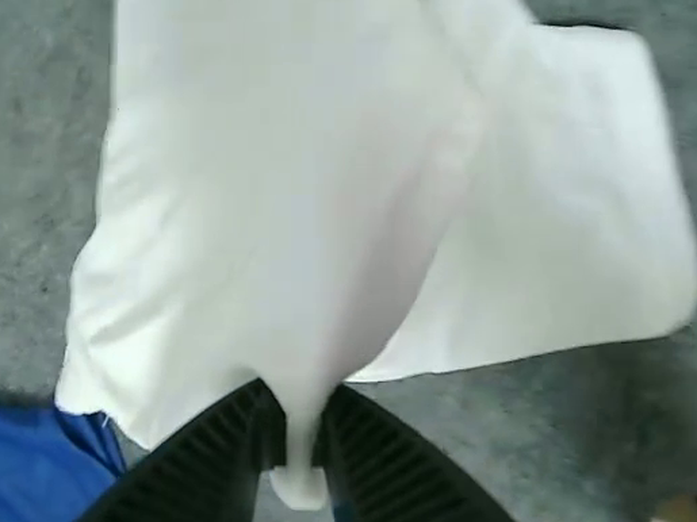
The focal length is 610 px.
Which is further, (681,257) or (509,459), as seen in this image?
(509,459)

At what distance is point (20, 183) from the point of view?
0.874ft

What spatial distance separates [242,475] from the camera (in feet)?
0.327

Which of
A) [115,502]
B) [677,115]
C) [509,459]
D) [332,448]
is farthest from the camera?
[509,459]

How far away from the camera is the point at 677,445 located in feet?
0.767

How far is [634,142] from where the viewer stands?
0.217 meters

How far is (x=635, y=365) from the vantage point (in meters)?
0.232

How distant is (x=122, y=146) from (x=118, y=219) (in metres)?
0.028

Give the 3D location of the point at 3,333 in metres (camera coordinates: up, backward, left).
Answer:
(-0.034, -0.283, 0.162)

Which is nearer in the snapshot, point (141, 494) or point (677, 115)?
point (141, 494)

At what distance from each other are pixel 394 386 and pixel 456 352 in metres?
0.031

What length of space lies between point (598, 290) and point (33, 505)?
0.866 feet

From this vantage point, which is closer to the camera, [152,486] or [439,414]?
[152,486]

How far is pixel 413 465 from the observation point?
10.0cm

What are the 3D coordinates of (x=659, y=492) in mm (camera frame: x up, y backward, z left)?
(-90, -238, -121)

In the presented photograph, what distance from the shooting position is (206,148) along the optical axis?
0.716 feet

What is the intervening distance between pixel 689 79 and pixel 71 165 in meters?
0.239

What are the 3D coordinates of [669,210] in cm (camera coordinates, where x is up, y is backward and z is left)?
(1.8, -22.0, -11.3)

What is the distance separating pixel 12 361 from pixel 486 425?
0.720 feet

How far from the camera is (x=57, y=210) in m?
0.265

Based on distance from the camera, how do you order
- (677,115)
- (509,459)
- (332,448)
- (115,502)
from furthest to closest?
(509,459), (677,115), (332,448), (115,502)

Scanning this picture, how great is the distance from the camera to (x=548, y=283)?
22.1cm

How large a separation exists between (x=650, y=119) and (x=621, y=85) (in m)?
0.015
